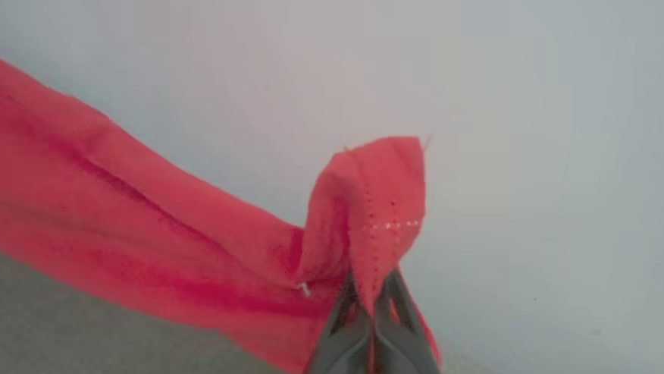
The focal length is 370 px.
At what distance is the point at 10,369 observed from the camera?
170mm

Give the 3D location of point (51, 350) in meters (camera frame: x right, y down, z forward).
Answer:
(-0.134, 0.078, 0.181)

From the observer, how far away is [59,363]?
0.177 m

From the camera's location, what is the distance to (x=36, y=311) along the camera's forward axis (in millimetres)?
194

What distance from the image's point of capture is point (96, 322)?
197 millimetres

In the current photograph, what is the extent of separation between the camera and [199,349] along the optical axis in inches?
7.86

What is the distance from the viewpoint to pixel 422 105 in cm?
29.9

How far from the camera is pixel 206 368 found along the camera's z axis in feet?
0.633

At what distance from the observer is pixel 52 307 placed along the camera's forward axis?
19.8 cm

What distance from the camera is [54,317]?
0.194 m

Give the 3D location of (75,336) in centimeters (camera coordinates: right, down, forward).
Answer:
(-12.8, 7.5, 18.9)

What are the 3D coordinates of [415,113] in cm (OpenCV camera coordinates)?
(6.8, -6.0, 30.4)
